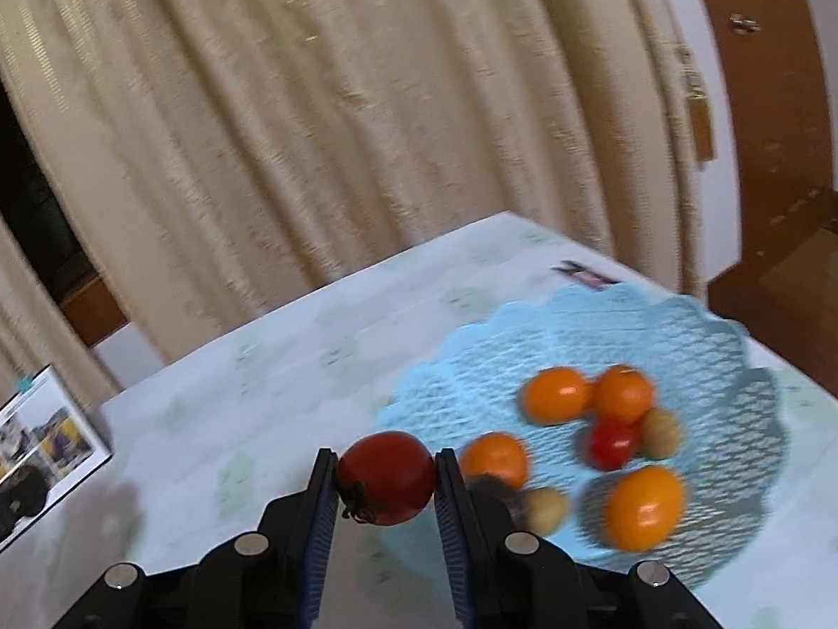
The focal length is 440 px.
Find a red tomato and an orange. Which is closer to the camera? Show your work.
Red tomato: pixel (385, 479), depth ≈ 11.0 cm
Orange: pixel (643, 508), depth ≈ 15.4 cm
Comparison: 11.0 < 15.4
Closer to the camera: red tomato
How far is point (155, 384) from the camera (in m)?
0.517
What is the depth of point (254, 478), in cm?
32.7
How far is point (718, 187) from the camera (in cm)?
92.4
